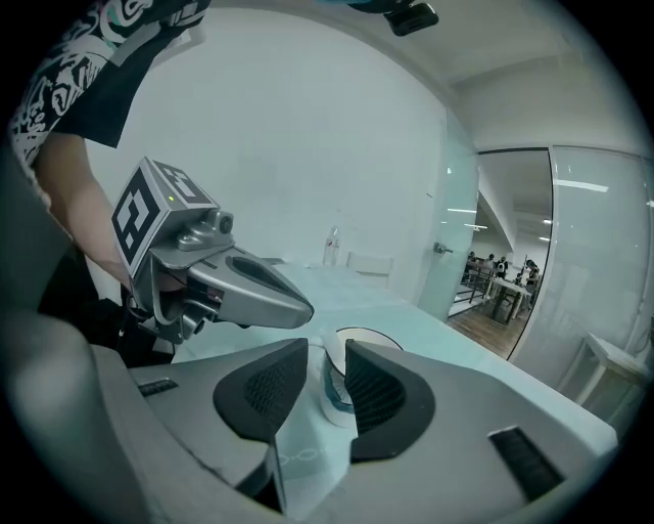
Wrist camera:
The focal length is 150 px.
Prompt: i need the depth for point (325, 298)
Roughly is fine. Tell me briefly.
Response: Somewhere near 0.43m.

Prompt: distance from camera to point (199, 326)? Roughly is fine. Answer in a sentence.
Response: I'd say 0.12m.

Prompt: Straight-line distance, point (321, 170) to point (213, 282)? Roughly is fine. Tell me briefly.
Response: Around 0.78m.

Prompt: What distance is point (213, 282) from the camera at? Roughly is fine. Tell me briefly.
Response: Approximately 0.09m.

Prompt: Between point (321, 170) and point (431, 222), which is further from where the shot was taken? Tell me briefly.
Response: Point (431, 222), I'd say.

